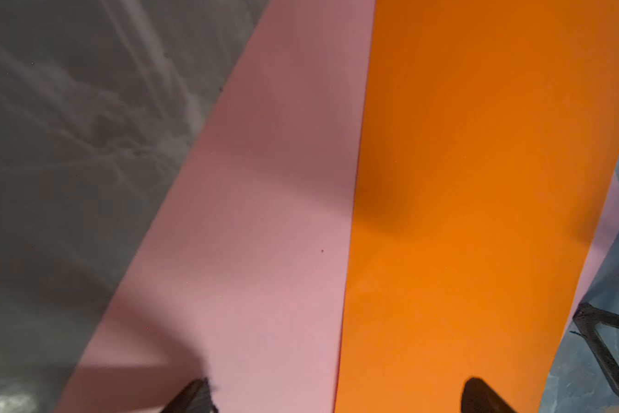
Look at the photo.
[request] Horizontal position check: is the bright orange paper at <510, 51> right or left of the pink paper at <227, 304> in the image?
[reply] right
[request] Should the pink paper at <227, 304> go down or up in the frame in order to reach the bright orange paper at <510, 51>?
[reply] up
